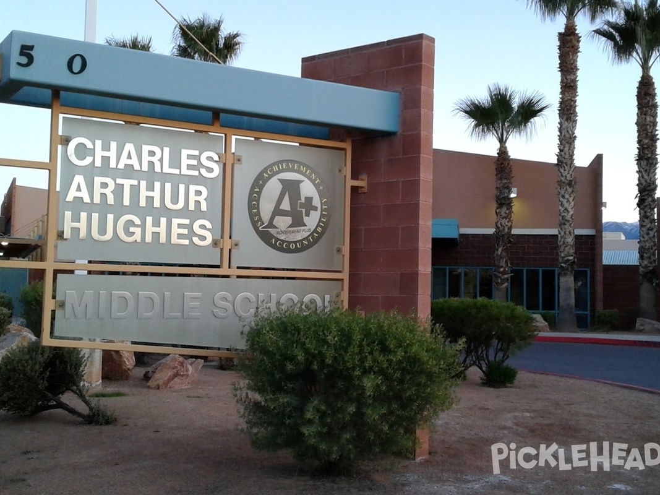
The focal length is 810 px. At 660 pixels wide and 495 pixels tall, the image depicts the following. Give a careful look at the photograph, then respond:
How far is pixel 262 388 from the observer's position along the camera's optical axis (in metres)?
5.97

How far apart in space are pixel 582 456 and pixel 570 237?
20562 millimetres

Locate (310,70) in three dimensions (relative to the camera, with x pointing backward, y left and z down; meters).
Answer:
(-8.18, 0.20, -1.79)

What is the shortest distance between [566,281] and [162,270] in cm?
2248

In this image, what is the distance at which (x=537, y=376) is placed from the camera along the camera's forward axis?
46.3ft

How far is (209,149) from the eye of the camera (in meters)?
7.07

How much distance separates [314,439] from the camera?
5701mm

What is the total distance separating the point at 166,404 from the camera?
33.3 ft

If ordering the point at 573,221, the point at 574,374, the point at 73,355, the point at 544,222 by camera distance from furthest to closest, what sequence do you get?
the point at 544,222
the point at 573,221
the point at 574,374
the point at 73,355

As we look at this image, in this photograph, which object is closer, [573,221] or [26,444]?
[26,444]

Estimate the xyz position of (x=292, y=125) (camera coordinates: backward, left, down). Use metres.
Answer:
(-7.60, 0.35, -1.14)

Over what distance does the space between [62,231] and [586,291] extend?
89.1ft

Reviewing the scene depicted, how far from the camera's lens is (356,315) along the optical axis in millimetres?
6166

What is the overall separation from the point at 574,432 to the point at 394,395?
3702 millimetres

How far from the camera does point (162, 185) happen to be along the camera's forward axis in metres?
6.89

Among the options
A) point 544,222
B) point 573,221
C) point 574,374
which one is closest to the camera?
point 574,374

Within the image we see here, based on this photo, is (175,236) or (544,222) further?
(544,222)

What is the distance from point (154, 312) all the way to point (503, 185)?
78.3 feet

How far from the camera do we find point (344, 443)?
5.78 meters

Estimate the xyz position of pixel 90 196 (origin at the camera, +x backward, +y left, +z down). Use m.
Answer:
(-6.63, 1.95, -0.42)

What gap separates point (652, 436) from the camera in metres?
8.54

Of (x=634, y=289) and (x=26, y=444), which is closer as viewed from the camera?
(x=26, y=444)

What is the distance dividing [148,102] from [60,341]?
2.06 metres
